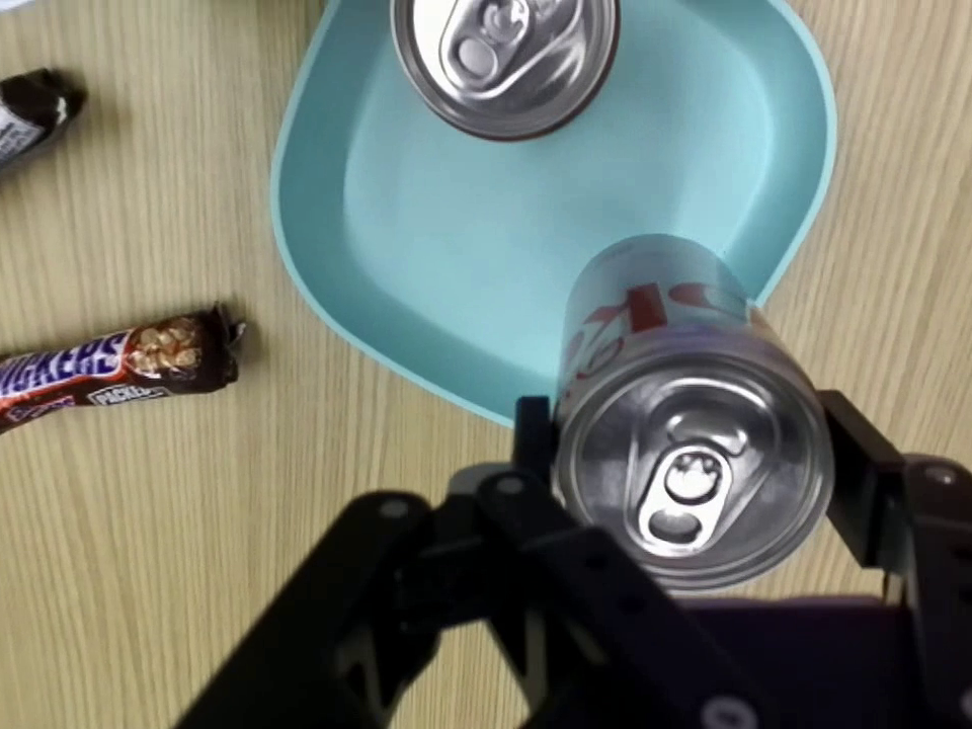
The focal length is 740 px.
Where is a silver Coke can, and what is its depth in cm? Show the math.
Position in the image: (508, 59)
Edge pixels: (404, 69), (608, 69)
Apparent span = 608 - 404 = 204 px
Physical span ≈ 5.0 cm
Distance = focal length · physical span / apparent span = 740 · 5.0 / 204 = 18.1 cm
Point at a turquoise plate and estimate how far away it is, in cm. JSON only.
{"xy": [444, 226], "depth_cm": 30.4}
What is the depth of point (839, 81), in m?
0.279
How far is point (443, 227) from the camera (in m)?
0.304
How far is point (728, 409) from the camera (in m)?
0.145
